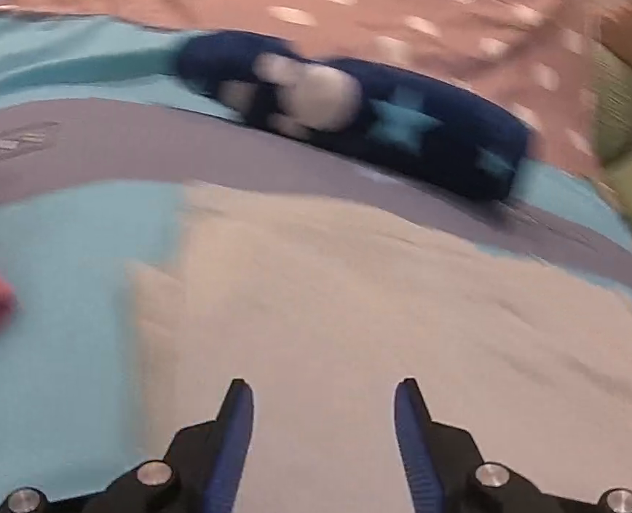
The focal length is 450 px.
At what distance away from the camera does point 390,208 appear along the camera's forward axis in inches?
13.70

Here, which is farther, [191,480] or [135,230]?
[135,230]

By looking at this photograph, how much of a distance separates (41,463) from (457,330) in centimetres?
23.8

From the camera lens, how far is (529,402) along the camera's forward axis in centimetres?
24.5

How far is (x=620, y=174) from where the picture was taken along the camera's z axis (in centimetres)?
113.2

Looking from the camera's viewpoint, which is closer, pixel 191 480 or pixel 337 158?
pixel 191 480

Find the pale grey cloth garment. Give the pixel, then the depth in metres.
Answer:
(395,339), 0.240 metres

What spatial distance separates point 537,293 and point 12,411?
0.364 m

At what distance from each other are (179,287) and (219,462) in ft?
0.468

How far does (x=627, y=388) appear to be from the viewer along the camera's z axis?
0.294 metres

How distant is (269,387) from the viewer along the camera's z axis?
191mm

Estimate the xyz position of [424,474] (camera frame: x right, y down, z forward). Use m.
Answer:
(0.022, 0.043, 0.080)

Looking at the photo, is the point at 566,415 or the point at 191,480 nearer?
the point at 191,480

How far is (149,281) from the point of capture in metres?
0.207

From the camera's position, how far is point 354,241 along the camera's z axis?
28.1 centimetres

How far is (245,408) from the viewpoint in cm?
10.3

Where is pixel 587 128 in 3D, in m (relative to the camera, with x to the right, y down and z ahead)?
(0.746, -0.362, 1.033)

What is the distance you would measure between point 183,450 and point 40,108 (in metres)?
0.391
